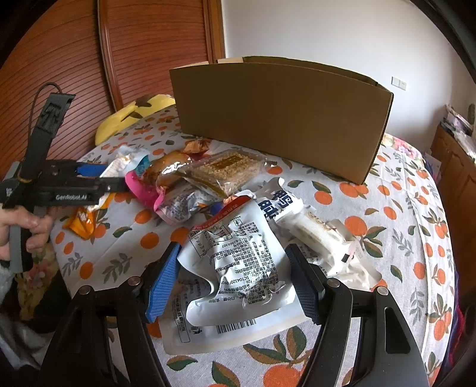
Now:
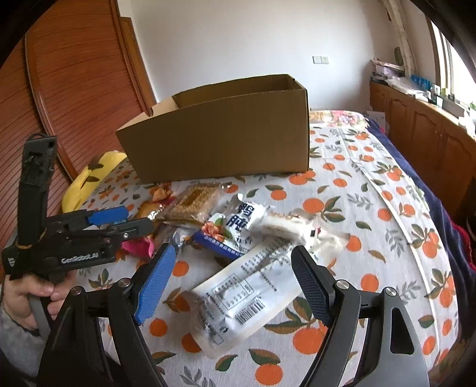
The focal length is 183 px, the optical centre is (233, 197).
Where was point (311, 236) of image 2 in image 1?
[343, 260]
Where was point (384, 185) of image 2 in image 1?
[429, 238]
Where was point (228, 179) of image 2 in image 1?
[273, 158]
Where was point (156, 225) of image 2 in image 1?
[176, 178]
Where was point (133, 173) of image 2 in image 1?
[176, 119]
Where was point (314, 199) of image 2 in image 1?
[359, 220]
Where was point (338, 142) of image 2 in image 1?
[399, 169]
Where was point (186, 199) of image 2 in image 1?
[220, 162]
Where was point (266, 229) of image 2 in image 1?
[297, 230]
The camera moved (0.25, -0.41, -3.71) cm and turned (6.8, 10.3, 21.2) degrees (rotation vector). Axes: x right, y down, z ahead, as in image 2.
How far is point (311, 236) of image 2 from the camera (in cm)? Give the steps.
In image 1: (343, 260)
Lens distortion: too large to triangulate
Depth by eye ≈ 16.4 cm
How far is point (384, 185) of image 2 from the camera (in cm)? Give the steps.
In image 1: (429, 238)
Lens distortion: too large to triangulate
Depth by eye ≈ 19.5 cm
